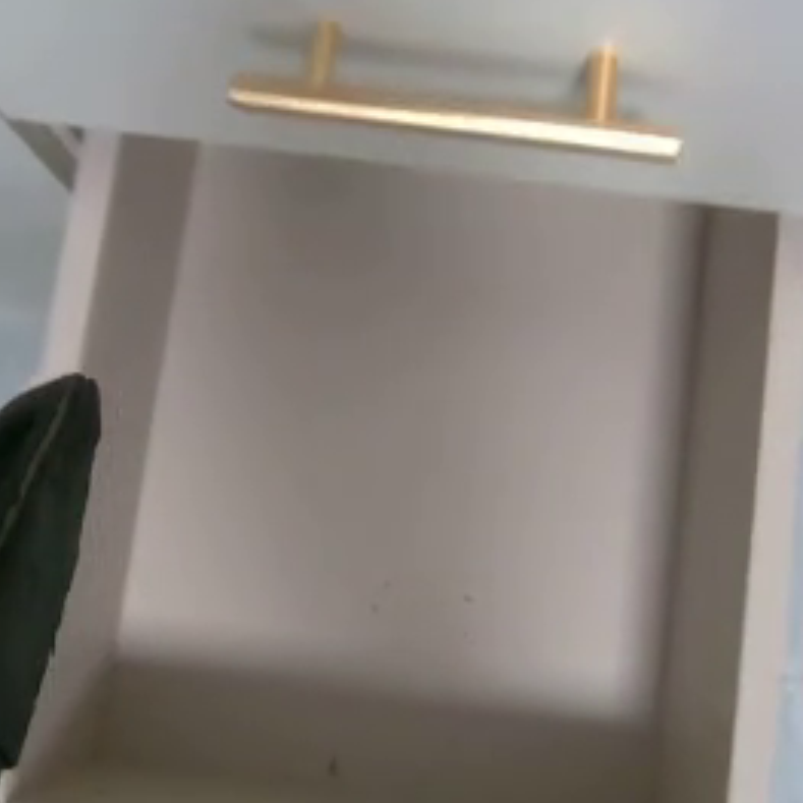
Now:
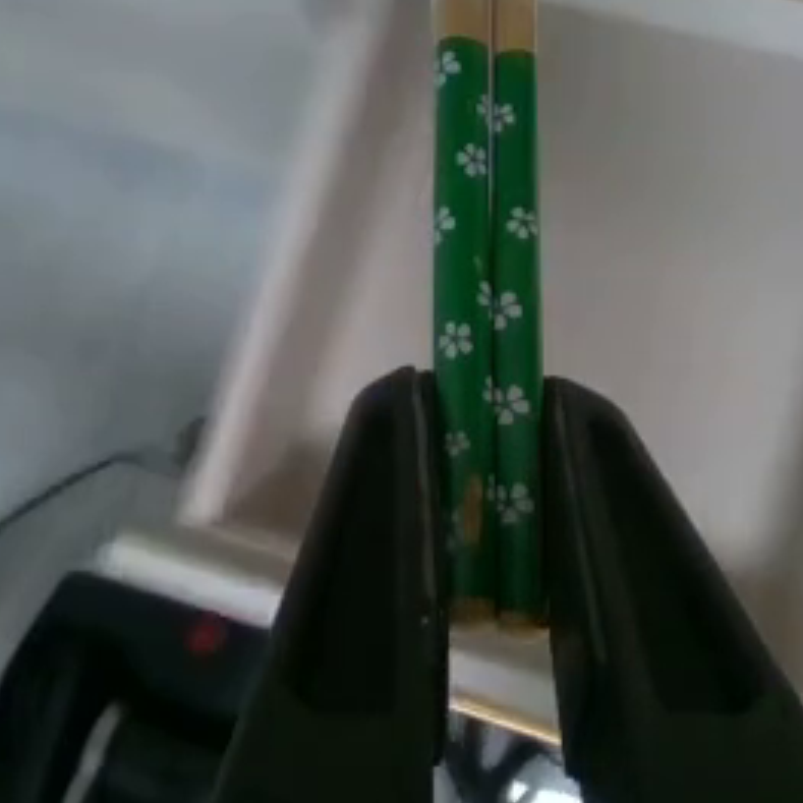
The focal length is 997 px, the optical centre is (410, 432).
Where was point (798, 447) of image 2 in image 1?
[652, 574]
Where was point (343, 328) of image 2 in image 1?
[141, 517]
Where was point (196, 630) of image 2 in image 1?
out of view
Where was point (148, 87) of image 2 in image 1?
out of view
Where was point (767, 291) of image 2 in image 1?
[592, 413]
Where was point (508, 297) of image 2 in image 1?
moved
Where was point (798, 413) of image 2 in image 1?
[645, 538]
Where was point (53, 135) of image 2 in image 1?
out of view
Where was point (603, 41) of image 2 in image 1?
[378, 171]
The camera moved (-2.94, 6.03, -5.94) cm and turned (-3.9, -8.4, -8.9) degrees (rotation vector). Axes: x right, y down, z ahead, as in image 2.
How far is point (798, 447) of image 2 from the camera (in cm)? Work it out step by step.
Match in image 1: (652, 574)
Lens distortion: small
Corrected for the turn = (652, 574) rotated by (3.9, 8.4, 8.9) degrees = (789, 559)
Shift in y = 559 − 447 = 112 px
Pixels from centre = 559 − 432 = 127 px
Depth = (focal length × move down − pixels from centre × move ahead) ÷ shift = (997 × 6.03 − 127 × (-5.94)) ÷ 112 = (6011.91 − (-754.38)) ÷ 112 = 6766.29 ÷ 112 = 60.4 cm
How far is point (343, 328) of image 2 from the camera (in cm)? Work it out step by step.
Match in image 1: (141, 517)
Lens distortion: small
Corrected for the turn = (141, 517) rotated by (3.9, 8.4, 8.9) degrees = (288, 417)
Shift in y = 417 − 328 = 89 px
Pixels from centre = 417 − 432 = -15 px
Depth = (focal length × move down − pixels from centre × move ahead) ÷ shift = (997 × 6.03 − (-15) × (-5.94)) ÷ 89 = (6011.91 − 89.1) ÷ 89 = 5922.81 ÷ 89 = 66.5 cm
